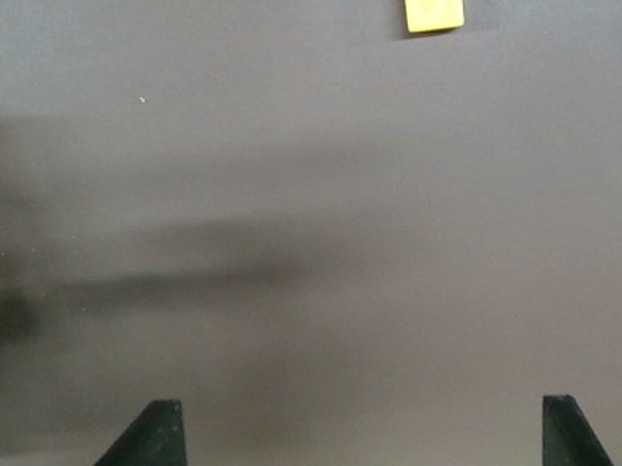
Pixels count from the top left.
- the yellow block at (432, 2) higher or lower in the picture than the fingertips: Higher.
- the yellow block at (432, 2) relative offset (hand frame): Right 2in / up 7in / forward 15in.
